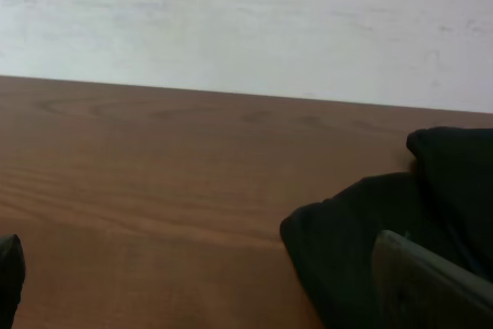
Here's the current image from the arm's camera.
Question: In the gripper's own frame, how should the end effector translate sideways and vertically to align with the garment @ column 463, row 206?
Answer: right: 24.9 centimeters, down: 12.7 centimeters

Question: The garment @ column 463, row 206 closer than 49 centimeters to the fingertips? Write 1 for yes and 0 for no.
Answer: 1

